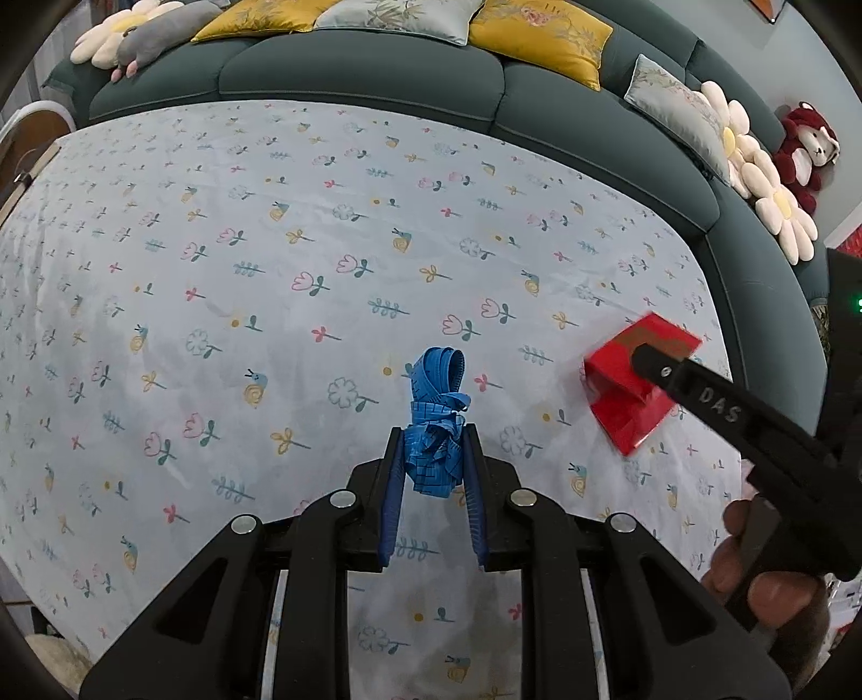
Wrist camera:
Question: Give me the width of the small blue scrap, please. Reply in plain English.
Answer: About 18 millimetres.

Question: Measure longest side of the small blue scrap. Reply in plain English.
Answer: Roughly 51 millimetres at its longest.

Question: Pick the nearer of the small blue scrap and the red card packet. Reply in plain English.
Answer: I'd say the small blue scrap.

